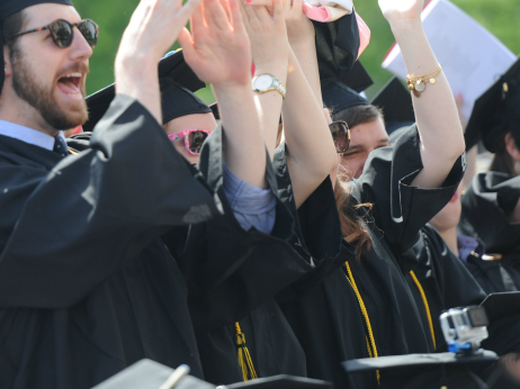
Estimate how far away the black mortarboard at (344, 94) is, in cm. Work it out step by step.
Edges: (323, 103), (369, 103)
True span ≈ 20.4 cm
Apparent span = 369 - 323 = 46 px
Focal length ≈ 1780 px
Distance from the camera = focal length * true span / apparent span = 1780 * 20.4 / 46 = 789.4 cm
